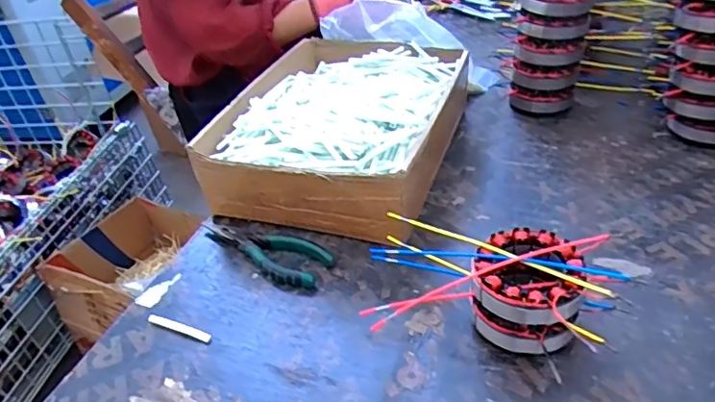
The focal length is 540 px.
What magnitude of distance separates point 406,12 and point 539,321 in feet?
1.49

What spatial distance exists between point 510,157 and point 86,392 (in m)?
0.51

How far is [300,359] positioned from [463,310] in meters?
0.15

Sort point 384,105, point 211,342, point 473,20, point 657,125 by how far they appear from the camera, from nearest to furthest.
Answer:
point 211,342
point 384,105
point 657,125
point 473,20

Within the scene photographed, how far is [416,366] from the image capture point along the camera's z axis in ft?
1.42

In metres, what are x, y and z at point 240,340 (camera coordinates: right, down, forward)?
(-0.102, 0.123, 0.477)

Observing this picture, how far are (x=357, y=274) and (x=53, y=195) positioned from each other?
0.81 meters

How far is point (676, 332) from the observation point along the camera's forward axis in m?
0.44

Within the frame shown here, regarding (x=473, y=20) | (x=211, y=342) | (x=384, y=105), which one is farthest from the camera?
(x=473, y=20)

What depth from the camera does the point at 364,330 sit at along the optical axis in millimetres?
465

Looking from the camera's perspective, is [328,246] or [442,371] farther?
[328,246]

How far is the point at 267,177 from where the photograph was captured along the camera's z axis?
0.54m

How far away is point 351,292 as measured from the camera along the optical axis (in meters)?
0.51

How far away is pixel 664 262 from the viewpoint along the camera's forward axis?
1.646 feet

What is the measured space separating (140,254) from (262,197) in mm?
689

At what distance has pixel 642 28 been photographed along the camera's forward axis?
718 mm

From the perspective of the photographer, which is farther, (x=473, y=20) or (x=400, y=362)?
(x=473, y=20)

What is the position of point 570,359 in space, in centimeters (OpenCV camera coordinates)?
(16.7, 12.4, 42.7)

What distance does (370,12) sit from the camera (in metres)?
0.78

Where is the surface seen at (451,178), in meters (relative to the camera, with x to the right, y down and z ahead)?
(0.110, -0.026, 0.637)

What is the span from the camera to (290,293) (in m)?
0.51

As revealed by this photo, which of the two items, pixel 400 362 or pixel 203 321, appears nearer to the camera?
pixel 400 362

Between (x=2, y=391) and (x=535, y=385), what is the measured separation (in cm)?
95.2
